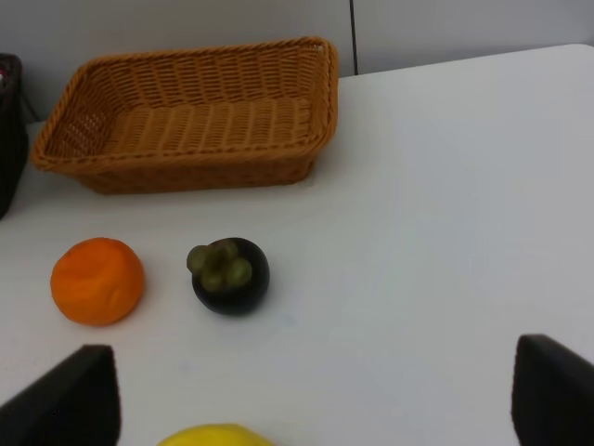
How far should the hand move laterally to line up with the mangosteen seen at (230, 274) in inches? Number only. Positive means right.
-1.8

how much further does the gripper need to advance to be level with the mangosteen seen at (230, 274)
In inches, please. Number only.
10.9

